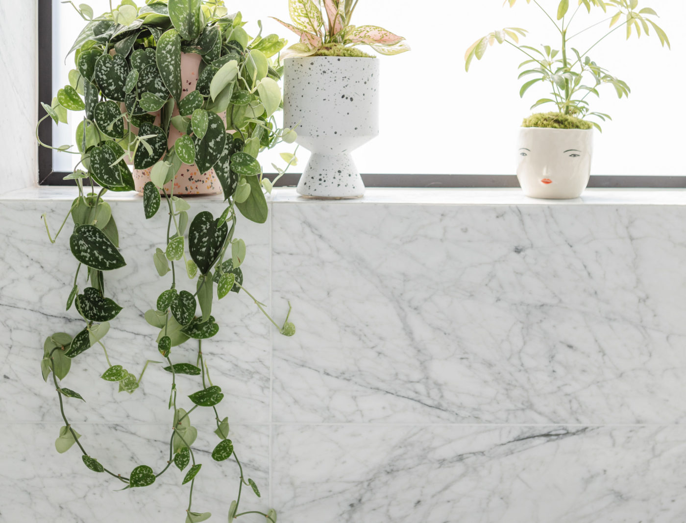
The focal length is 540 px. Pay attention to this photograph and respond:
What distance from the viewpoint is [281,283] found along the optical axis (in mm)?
855

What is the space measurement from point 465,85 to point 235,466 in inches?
34.5

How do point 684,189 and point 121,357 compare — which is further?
point 684,189

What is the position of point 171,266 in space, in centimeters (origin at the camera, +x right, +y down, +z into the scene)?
(-26, 1, 83)

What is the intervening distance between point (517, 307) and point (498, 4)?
0.66m

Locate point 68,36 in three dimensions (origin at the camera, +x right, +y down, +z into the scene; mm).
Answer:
(-550, -451, 1084)

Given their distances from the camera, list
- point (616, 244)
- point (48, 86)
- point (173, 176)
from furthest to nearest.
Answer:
1. point (48, 86)
2. point (616, 244)
3. point (173, 176)

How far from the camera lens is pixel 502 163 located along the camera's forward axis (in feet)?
3.90

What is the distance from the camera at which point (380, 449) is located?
90 centimetres

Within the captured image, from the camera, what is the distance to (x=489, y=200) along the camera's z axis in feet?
3.03

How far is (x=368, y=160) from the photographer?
45.9 inches

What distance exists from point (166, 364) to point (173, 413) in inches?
3.2

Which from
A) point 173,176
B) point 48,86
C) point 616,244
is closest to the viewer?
point 173,176

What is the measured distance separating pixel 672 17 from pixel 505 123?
0.41 m

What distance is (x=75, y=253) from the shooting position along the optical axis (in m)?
0.75

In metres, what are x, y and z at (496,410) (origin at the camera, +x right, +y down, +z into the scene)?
(0.26, 0.25, 0.90)

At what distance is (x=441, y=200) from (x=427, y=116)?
328mm

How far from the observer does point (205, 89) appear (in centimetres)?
74

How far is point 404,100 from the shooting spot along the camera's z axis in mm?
1151

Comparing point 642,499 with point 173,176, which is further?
point 642,499

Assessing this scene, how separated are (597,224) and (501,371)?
282 millimetres

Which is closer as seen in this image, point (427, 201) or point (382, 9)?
point (427, 201)

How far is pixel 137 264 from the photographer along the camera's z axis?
84cm
